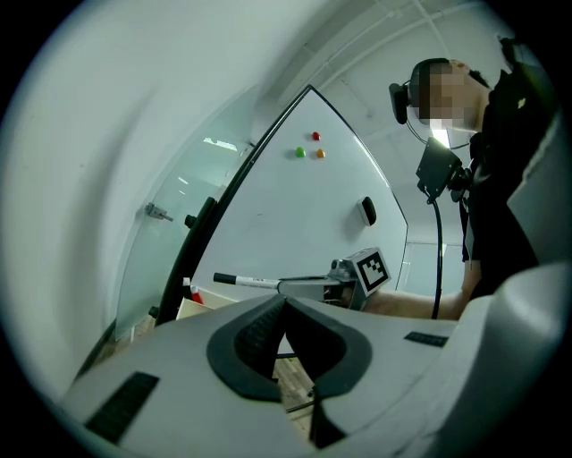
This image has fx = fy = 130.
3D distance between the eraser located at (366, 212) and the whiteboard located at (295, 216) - 303 millimeters
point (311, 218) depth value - 352 millimeters
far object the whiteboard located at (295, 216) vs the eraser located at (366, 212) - The eraser
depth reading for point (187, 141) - 668 millimeters
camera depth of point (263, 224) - 287 millimeters
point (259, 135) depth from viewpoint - 1765 millimeters
